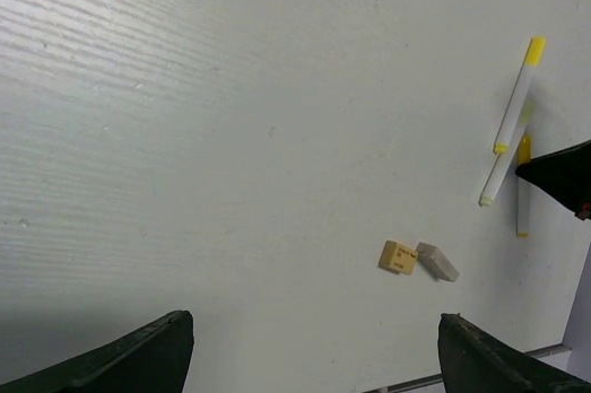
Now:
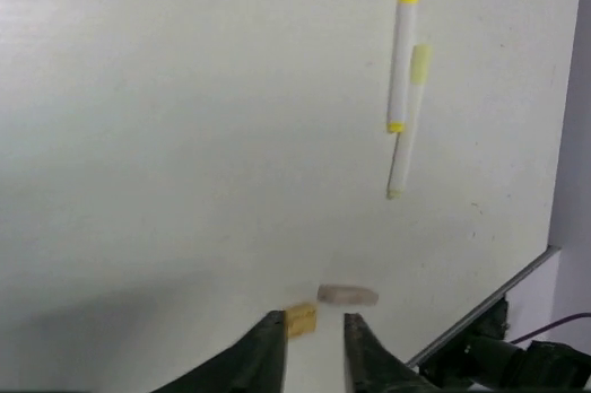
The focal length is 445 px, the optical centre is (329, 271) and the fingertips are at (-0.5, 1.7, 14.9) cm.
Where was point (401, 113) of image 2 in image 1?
[507, 139]
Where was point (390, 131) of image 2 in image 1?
[494, 151]
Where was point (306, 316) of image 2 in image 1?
[409, 254]
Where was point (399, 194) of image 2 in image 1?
[489, 203]
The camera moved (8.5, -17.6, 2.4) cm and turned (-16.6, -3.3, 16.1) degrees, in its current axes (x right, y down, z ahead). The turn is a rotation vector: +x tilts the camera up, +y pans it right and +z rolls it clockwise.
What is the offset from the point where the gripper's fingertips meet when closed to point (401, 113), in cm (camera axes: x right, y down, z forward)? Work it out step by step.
Match in image 1: (507, 139)
Lens distortion: small
With the camera's turn undone = (507, 139) rotated by (16.6, 3.3, -16.1) degrees = (497, -84)
Parallax in y = -84 - 113 = -197 px
Pixels from centre = -84 - 271 = -355 px
Depth = (focal length · move down - pixels from centre · move ahead) / parallax = (445 · (-17.6) - (-355) · 2.4) / (-197) = (-7832 - (-852)) / (-197) = -6980 / (-197) = 35.4 cm
Right of the camera = (x - centre x) · depth / focal length = (401 - 329) · 35.4 / 445 = 5.7 cm
Down from the camera = (y - centre y) · depth / focal length = (113 - 271) · 35.4 / 445 = -12.6 cm
From the fingertips = (right, down, depth) - fingertips = (5.7, -12.6, 35.4) - (-0.5, 1.7, 14.9) = (6.2, -14.3, 20.5) cm
Between the fingers? no
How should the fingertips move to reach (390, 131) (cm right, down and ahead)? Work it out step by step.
Match in image 1: (494, 151)
Lens distortion: small
With the camera's turn undone = (494, 151) rotated by (16.6, 3.3, -16.1) degrees = (484, -63)
Parallax in y = -63 - 131 = -194 px
Pixels from centre = -63 - 271 = -334 px
Depth = (focal length · move down - pixels from centre · move ahead) / parallax = (445 · (-17.6) - (-334) · 2.4) / (-194) = (-7832 - (-801.6)) / (-194) = -7030.4 / (-194) = 36.2 cm
Right of the camera = (x - centre x) · depth / focal length = (390 - 329) · 36.2 / 445 = 5.0 cm
Down from the camera = (y - centre y) · depth / focal length = (131 - 271) · 36.2 / 445 = -11.4 cm
From the fingertips = (right, down, depth) - fingertips = (5.0, -11.4, 36.2) - (-0.5, 1.7, 14.9) = (5.5, -13.1, 21.3) cm
Between the fingers? no
